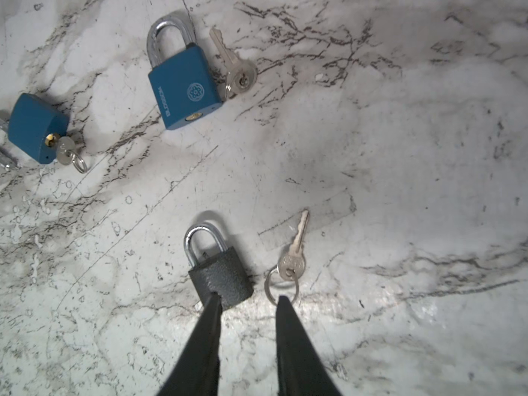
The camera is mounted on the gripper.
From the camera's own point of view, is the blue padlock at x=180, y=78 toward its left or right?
left
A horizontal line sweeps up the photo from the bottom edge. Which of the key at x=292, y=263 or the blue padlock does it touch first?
the key
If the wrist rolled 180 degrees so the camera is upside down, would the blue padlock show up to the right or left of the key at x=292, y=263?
right
